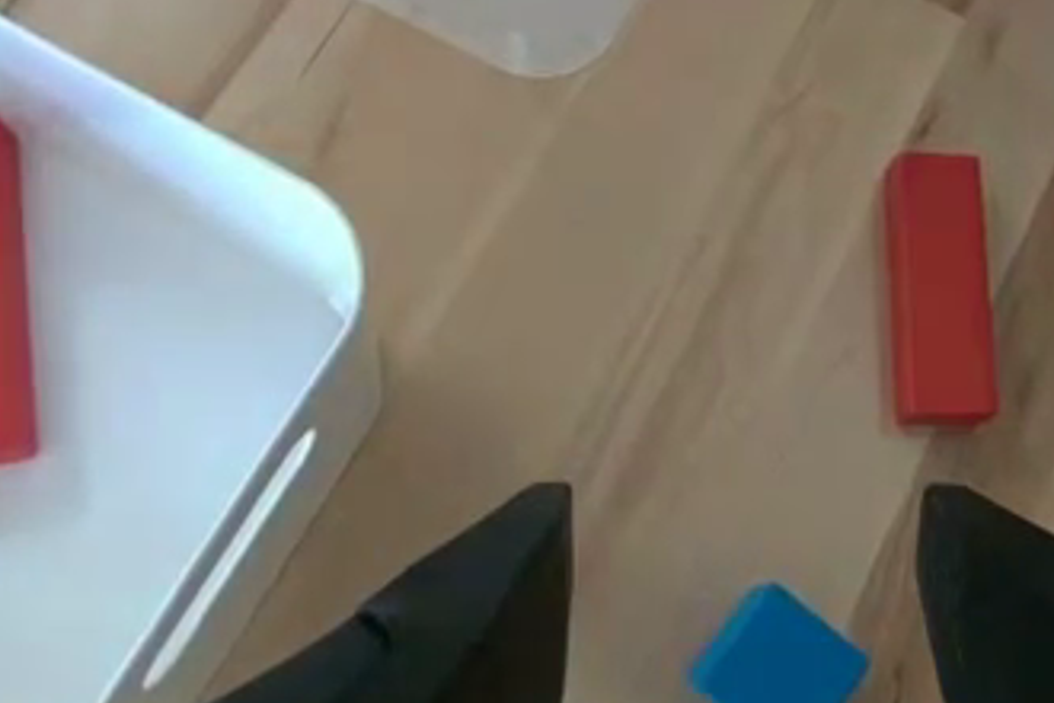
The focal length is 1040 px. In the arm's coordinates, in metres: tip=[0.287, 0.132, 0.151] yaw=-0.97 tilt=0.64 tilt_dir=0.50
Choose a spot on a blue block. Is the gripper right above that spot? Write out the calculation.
Blue block: pixel (777, 669)
Where the gripper would land: (661, 615)
Gap right in the picture ≈ 0.026 m
Gap up in the picture ≈ -0.014 m
Picture right, in the arm's axes = (cos(yaw), sin(yaw)) = (cos(-0.97), sin(-0.97)) = (0.565, -0.825)
Picture up, in the arm's axes = (-sin(yaw), cos(yaw)) = (0.825, 0.565)
Move = gap right * picture right + gap up * picture up = 0.026 * (0.565, -0.825) + (-0.014) * (0.825, 0.565) = (0.003, -0.029) m
Target = tip + move = (0.287, 0.132) + (0.003, -0.029) = (0.290, 0.103) m
Length of the move = sqrt(0.003^2 + (-0.029)^2) = 0.029 m
Lined up (within 0.02 m)? 0.029 >= 0.02, so no
